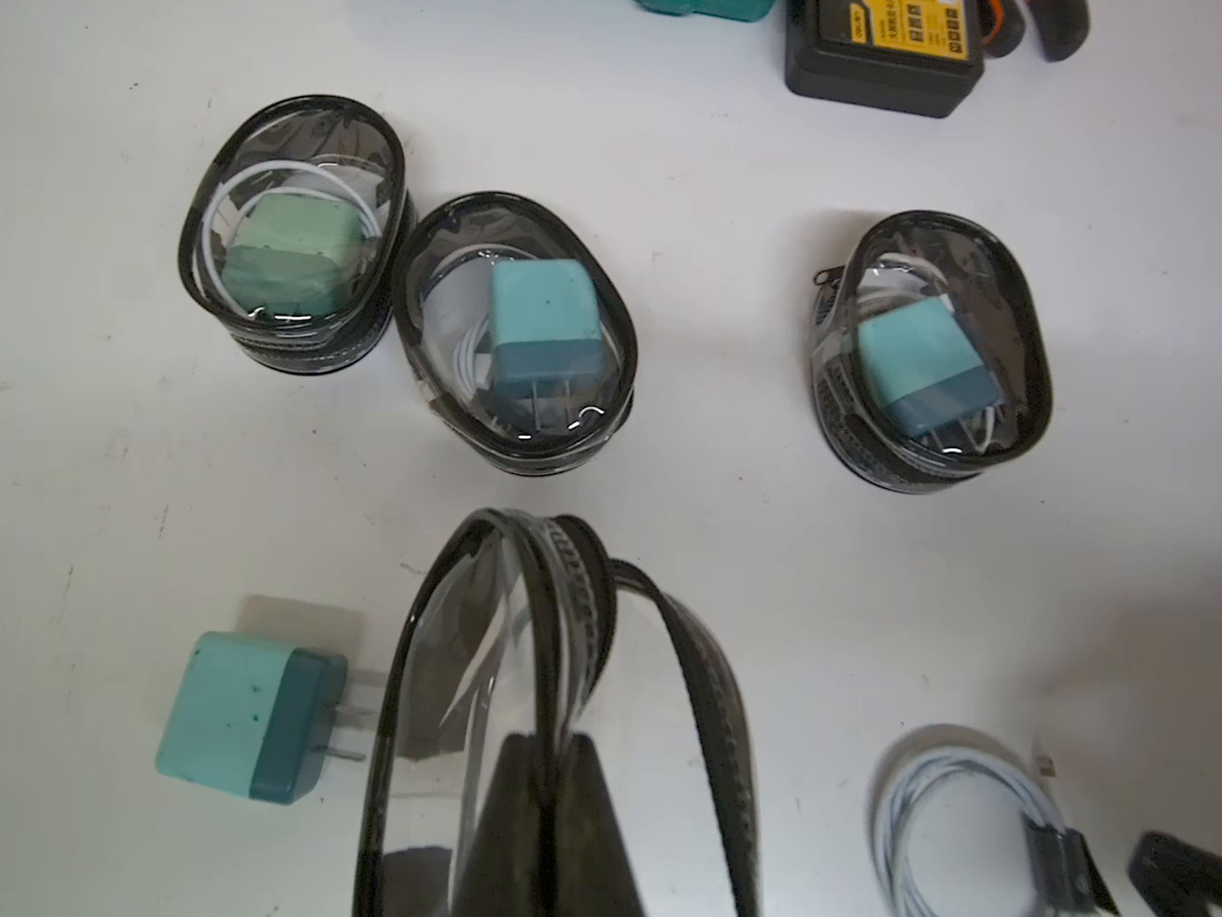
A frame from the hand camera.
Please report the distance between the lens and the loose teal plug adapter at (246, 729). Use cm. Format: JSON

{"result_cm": 17.9}

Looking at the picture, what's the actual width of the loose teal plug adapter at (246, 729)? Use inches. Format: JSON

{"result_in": 1.9}

